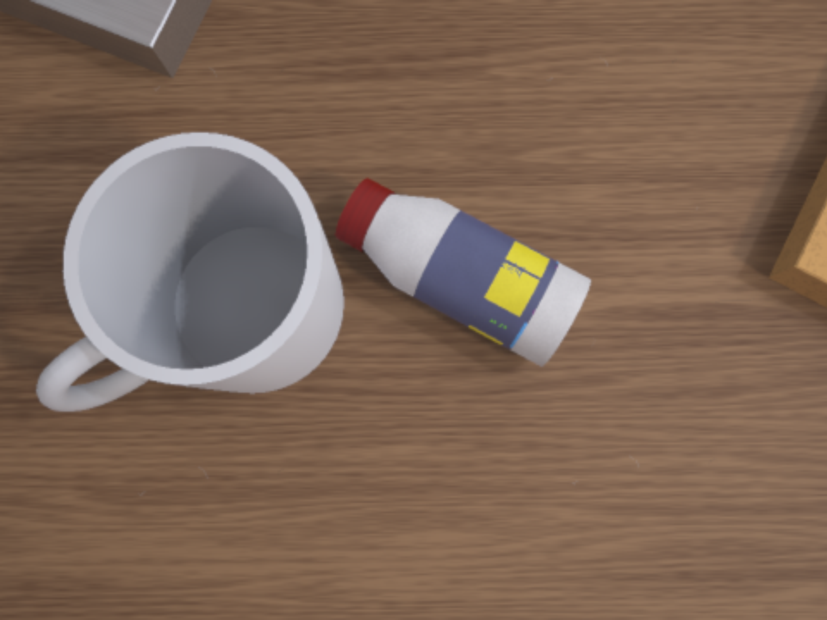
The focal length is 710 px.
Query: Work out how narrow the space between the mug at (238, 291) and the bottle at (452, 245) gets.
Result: 0.6 centimetres.
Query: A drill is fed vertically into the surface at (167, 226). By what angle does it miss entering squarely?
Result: 89 deg.
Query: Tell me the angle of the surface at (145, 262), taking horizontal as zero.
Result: 89 deg.
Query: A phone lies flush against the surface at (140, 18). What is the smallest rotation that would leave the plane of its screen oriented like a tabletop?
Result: 0 deg.
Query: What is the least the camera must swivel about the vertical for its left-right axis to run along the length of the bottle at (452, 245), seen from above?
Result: 29 deg.
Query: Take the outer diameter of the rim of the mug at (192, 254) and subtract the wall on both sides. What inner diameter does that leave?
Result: 7.6 centimetres.
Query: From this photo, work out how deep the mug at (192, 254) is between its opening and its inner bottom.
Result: 9.0 centimetres.
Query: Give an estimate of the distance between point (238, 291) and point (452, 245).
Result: 10.4 centimetres.
